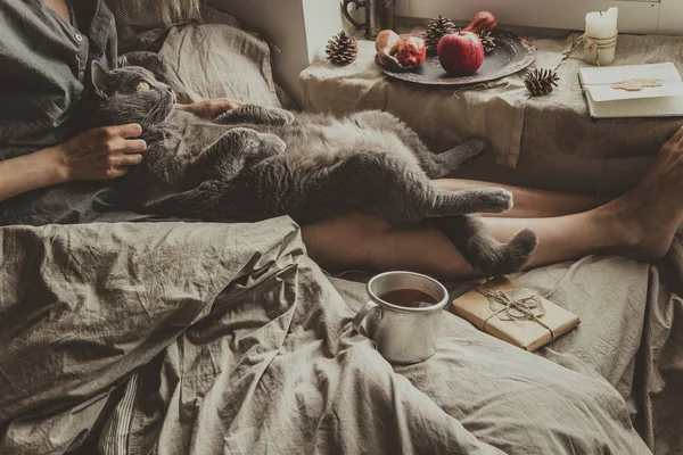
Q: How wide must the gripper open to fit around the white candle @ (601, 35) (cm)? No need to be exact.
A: 6 cm wide.
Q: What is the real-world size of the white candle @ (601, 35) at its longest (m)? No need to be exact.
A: I'd guess 0.11 m.
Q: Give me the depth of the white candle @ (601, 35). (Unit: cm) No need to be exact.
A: It's 209 cm away.
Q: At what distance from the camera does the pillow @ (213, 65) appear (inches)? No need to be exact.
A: 87 in or so.
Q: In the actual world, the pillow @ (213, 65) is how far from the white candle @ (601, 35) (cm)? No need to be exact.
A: Close to 83 cm.
